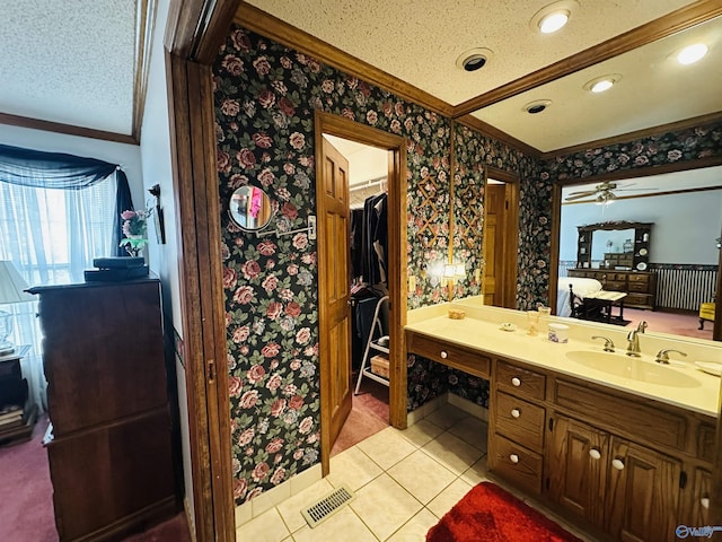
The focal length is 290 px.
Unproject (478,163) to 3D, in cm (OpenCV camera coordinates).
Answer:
(97, -89, 235)

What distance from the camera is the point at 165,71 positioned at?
113 cm

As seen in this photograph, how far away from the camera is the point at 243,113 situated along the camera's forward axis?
1.37 metres

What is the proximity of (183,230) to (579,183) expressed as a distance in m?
2.21

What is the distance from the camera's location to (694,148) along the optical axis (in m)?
1.39

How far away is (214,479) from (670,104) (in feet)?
9.19

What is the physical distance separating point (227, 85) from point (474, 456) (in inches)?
103

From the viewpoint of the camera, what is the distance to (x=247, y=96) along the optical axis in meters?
1.37

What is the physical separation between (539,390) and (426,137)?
1807 mm

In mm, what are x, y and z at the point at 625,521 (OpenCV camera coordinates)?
(1168, 1104, 1264)

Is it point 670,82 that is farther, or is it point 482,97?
point 482,97

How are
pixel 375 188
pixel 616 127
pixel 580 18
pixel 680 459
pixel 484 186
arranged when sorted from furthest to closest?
pixel 375 188 → pixel 484 186 → pixel 616 127 → pixel 580 18 → pixel 680 459

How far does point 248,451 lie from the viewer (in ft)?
4.89

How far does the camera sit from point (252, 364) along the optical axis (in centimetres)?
146

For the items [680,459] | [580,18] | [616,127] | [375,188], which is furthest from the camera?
[375,188]

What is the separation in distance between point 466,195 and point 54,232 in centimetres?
358

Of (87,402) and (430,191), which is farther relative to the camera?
(430,191)

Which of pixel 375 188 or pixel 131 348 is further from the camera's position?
pixel 375 188

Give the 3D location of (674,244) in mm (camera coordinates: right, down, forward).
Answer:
(1501, -127, 1372)

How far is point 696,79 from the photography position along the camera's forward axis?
4.37 feet

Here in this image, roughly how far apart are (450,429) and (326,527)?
1181mm

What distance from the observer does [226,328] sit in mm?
1351

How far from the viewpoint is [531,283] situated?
2.02m
